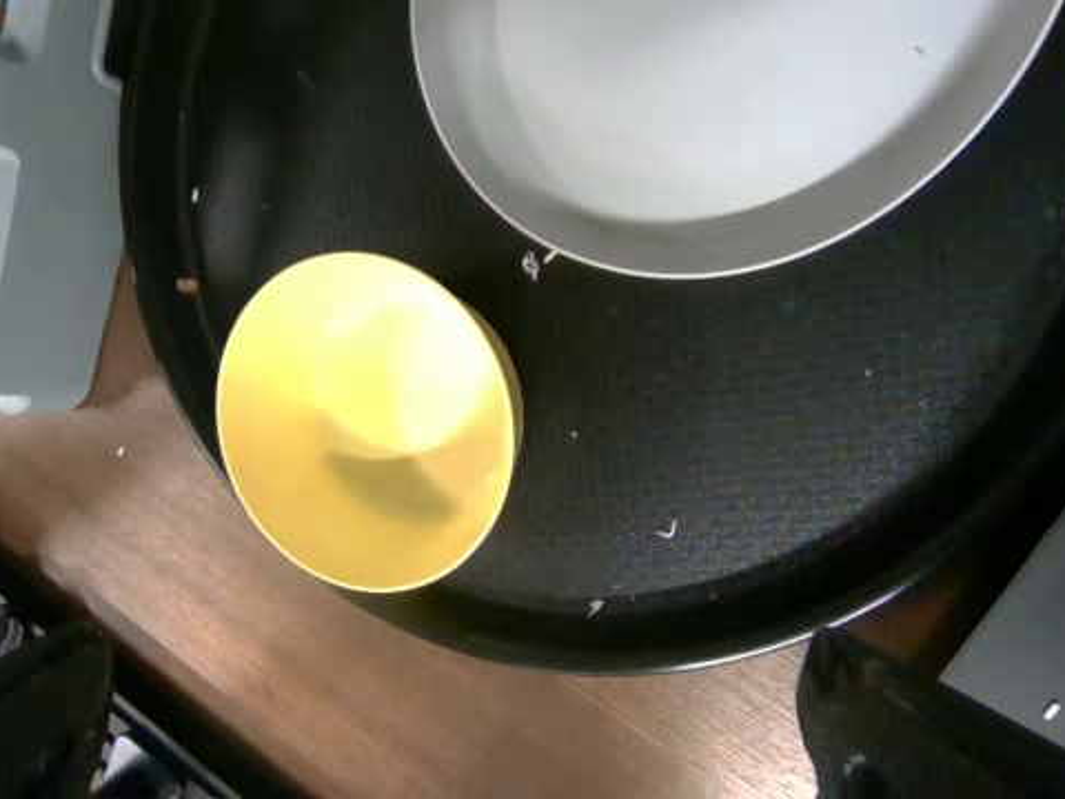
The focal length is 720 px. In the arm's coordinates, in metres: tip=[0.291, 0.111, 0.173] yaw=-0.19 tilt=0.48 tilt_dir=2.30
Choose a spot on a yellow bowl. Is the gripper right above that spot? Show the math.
Yellow bowl: at (364, 391)
Where the gripper would land: (645, 429)
Error right in the picture ≈ -0.114 m
Error up in the picture ≈ 0.009 m
Picture right, in the arm's axes = (cos(yaw), sin(yaw)) = (cos(-0.19), sin(-0.19)) = (0.982, -0.189)
Picture up, in the arm's axes = (-sin(yaw), cos(yaw)) = (0.189, 0.982)
Move = error right * picture right + error up * picture up = -0.114 * (0.982, -0.189) + 0.009 * (0.189, 0.982) = (-0.110, 0.030) m
Target = tip + move = (0.291, 0.111) + (-0.110, 0.030) = (0.181, 0.141) m
Length of the move = sqrt((-0.110)^2 + 0.030^2) = 0.114 m
Lined up (within 0.02 m)? 0.114 >= 0.02, so no
